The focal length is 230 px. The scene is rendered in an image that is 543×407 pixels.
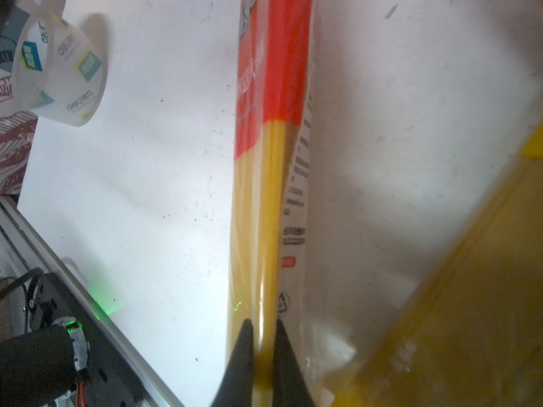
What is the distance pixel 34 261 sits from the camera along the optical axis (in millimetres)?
300

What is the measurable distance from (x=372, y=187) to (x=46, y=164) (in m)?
0.408

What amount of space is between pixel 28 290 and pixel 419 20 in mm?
442

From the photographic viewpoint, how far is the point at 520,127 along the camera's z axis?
0.343 ft

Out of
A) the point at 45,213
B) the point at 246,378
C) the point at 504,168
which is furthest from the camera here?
the point at 45,213

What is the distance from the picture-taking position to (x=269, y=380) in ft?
0.240

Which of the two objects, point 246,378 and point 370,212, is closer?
point 246,378

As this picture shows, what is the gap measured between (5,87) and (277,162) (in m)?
0.502

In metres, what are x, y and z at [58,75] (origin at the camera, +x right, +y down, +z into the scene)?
(-0.215, -0.121, 0.220)

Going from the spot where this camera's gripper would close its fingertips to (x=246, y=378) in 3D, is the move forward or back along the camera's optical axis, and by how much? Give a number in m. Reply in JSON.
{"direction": "back", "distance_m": 0.030}

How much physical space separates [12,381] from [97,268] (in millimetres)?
93

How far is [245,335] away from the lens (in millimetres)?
82

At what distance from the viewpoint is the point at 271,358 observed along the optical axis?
0.074 metres

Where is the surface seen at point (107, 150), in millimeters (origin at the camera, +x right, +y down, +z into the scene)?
(-179, -54, 241)

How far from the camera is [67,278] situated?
259 millimetres

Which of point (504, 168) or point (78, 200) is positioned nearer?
point (504, 168)

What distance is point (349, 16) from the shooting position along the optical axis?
0.138 m

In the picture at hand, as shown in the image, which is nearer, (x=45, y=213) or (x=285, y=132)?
(x=285, y=132)

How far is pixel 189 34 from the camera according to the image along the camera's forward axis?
0.197 metres

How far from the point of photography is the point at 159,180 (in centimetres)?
20.2

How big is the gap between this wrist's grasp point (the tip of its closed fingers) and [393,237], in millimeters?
81

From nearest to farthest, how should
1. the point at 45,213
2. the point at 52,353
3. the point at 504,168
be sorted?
the point at 504,168 → the point at 52,353 → the point at 45,213

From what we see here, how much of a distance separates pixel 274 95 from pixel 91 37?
0.332m

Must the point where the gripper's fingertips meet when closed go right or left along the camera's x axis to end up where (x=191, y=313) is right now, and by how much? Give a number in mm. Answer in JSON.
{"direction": "left", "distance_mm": 59}

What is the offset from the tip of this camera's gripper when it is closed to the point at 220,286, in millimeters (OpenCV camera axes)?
(-33, 8, 74)

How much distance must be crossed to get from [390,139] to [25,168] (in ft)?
1.821

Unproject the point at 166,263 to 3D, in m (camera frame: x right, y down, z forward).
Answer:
(-0.091, 0.048, 0.193)
